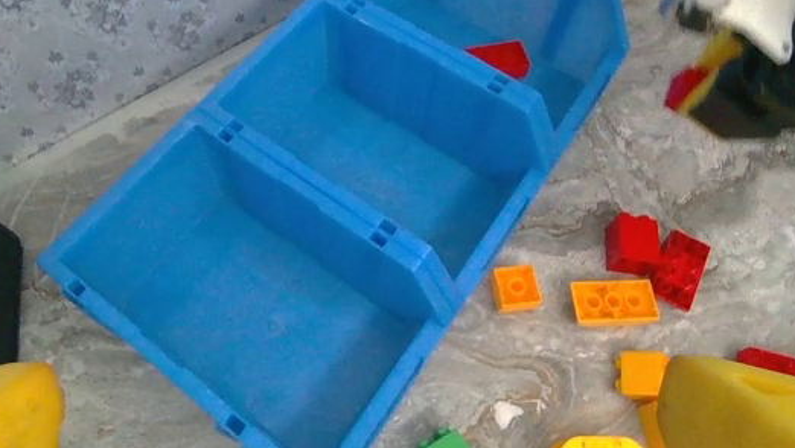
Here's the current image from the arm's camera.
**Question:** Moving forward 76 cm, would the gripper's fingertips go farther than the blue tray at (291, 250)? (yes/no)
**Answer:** Yes

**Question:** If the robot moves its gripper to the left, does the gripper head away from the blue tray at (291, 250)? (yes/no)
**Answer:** No

